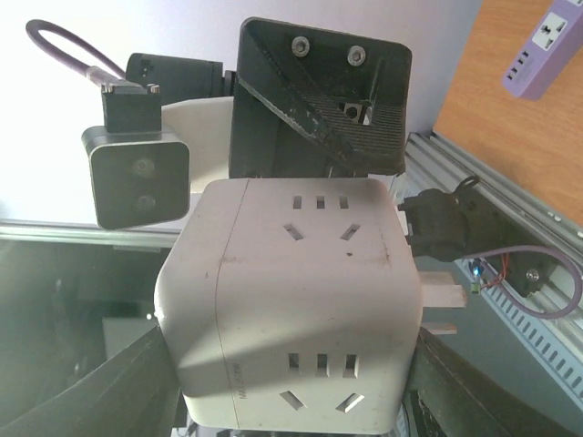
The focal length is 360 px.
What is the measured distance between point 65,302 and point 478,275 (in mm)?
1876

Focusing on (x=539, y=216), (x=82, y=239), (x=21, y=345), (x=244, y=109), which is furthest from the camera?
(x=21, y=345)

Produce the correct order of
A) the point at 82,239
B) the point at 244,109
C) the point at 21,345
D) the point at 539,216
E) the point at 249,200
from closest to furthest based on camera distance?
the point at 249,200, the point at 244,109, the point at 539,216, the point at 82,239, the point at 21,345

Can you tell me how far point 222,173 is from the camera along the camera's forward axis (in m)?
0.180

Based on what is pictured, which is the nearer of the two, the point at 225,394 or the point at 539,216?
the point at 225,394

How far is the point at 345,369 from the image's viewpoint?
0.082 m

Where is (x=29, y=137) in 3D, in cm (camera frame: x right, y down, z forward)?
(-47.3, -14.4, 64.6)

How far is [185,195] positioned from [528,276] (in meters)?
0.461

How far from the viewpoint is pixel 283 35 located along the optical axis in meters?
0.127

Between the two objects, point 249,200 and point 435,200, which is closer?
point 249,200

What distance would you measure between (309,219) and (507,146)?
1.742 feet

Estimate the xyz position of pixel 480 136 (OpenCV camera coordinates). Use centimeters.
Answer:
(30.5, -12.7, 56.7)

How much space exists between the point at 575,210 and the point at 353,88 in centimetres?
41.4

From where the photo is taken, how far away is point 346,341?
7.7cm

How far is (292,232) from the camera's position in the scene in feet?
0.288

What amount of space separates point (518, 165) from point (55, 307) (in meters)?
2.016

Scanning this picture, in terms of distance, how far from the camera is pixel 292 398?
90mm

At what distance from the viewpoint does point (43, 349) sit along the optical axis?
1831 millimetres

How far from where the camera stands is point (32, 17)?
1.814 feet

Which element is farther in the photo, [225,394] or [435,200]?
[435,200]

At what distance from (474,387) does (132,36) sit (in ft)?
2.233

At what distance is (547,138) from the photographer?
1.480 feet

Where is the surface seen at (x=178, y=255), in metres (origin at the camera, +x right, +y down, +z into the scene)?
(-0.026, 0.009, 0.083)
